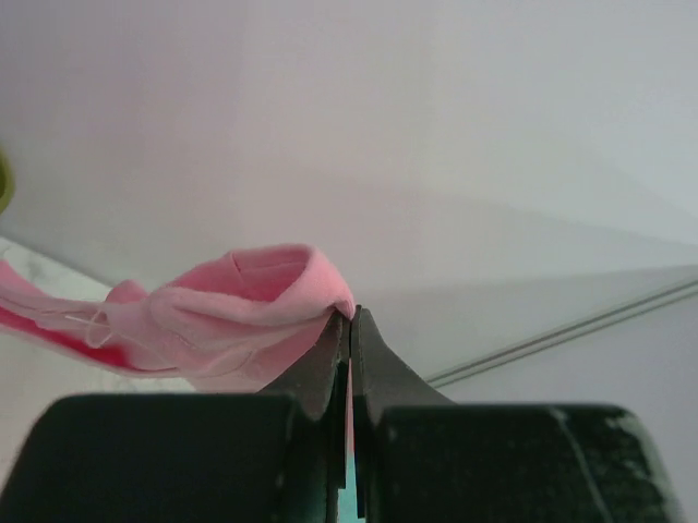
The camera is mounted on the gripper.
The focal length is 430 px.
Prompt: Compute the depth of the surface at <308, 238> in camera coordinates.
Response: 26.0 inches or so.

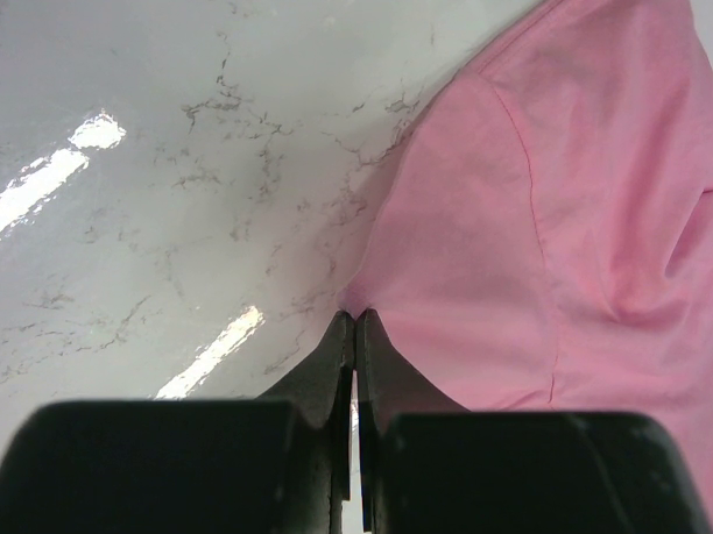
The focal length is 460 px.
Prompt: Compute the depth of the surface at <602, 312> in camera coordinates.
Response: 12.2 inches or so.

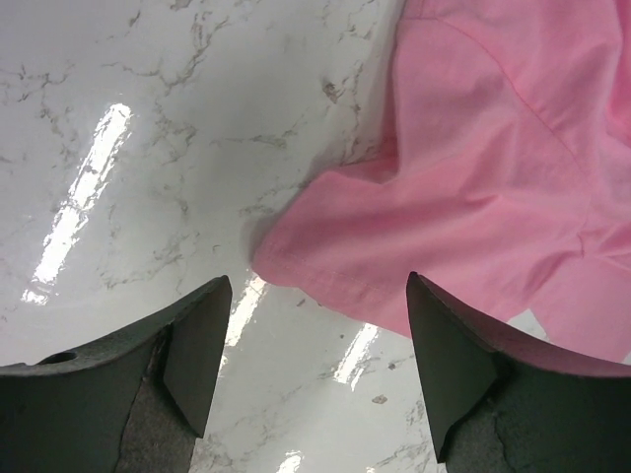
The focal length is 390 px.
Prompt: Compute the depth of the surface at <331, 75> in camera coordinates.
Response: 7.2 inches or so.

